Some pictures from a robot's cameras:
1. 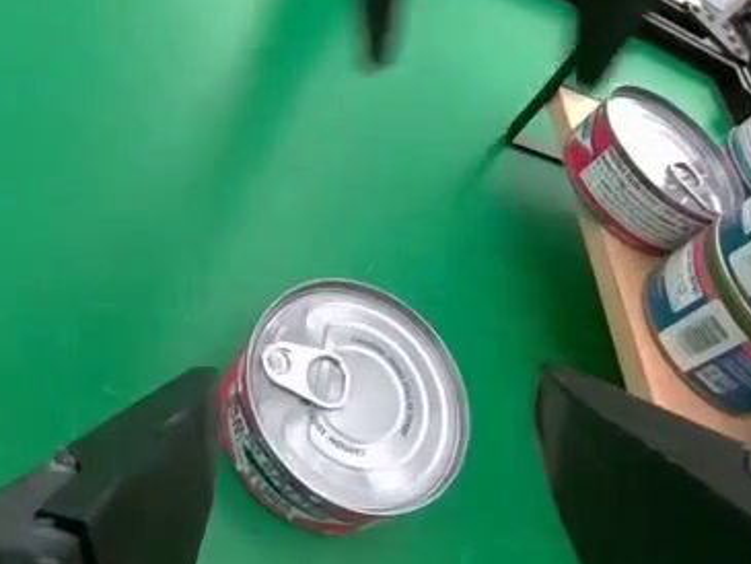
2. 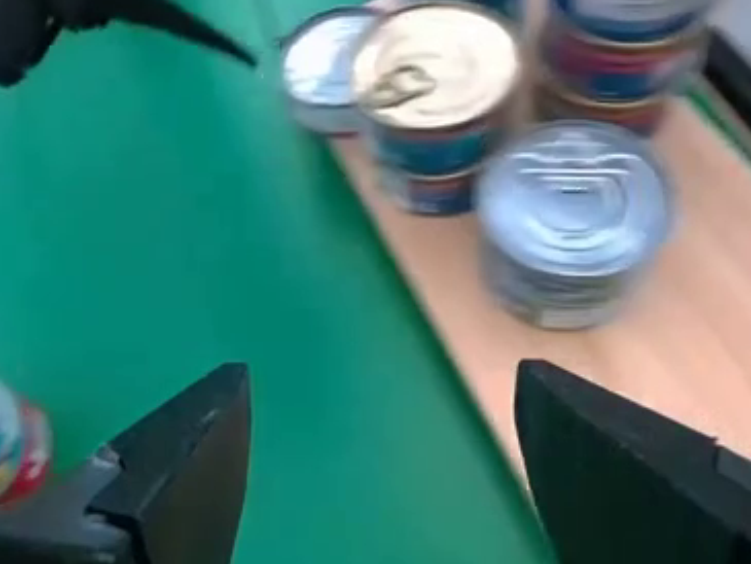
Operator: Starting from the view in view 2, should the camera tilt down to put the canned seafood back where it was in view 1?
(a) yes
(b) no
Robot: (b)
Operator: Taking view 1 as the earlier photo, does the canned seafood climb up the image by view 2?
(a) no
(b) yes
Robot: (b)
